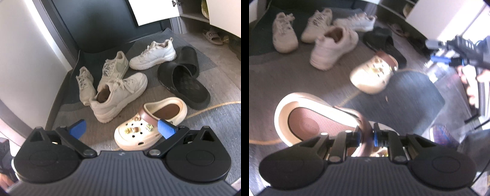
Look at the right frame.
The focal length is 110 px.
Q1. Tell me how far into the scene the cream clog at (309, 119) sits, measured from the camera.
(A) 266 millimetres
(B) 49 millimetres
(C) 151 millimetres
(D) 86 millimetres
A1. C

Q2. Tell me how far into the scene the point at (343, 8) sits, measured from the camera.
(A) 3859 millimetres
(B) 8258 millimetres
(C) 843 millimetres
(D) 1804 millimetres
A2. C

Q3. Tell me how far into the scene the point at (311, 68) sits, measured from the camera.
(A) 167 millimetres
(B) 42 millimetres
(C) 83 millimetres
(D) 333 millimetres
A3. D

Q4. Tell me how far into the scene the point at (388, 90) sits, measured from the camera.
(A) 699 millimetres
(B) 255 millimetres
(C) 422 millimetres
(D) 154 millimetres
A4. C

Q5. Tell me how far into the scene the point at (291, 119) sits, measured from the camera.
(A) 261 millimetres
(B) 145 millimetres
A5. B

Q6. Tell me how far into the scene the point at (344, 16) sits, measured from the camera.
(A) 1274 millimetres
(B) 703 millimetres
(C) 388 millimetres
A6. B

